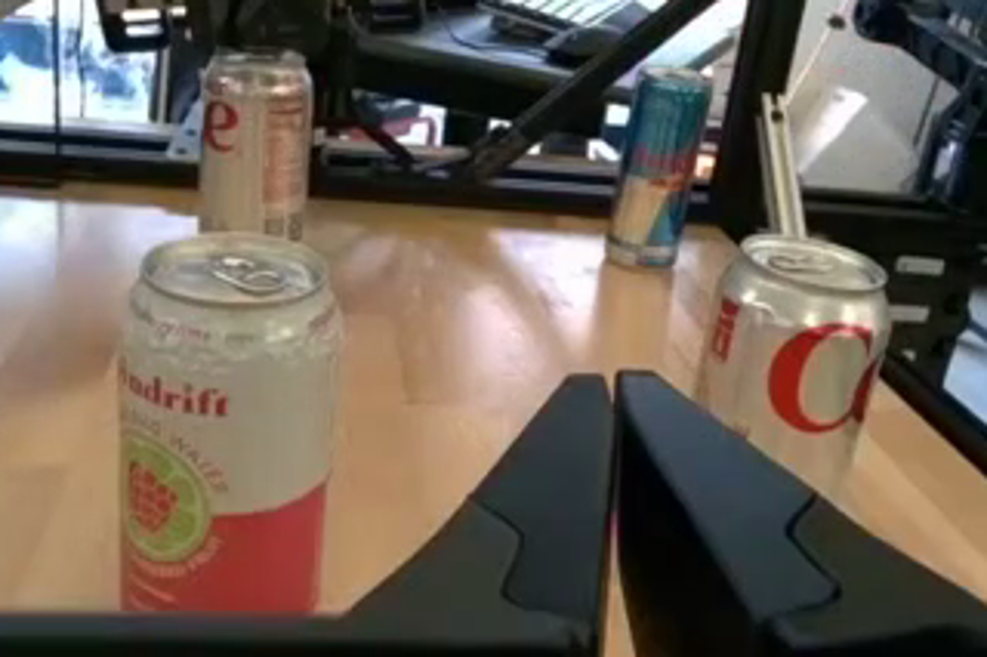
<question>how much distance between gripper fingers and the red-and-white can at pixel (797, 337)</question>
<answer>10 in</answer>
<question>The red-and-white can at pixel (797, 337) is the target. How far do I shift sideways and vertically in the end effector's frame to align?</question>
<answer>right by 4 in; down by 4 in</answer>
